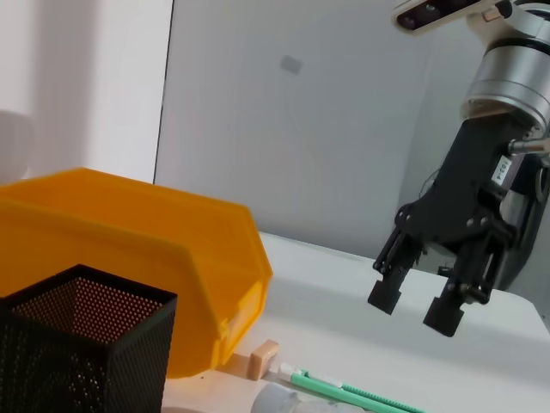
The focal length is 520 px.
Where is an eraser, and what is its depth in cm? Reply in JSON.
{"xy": [262, 357], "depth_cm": 42.8}
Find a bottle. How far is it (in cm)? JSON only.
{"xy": [276, 399], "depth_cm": 34.2}
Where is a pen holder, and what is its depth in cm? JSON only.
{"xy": [113, 318], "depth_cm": 33.1}
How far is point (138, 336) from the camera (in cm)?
27.7
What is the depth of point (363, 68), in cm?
76.9
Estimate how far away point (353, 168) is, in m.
0.806
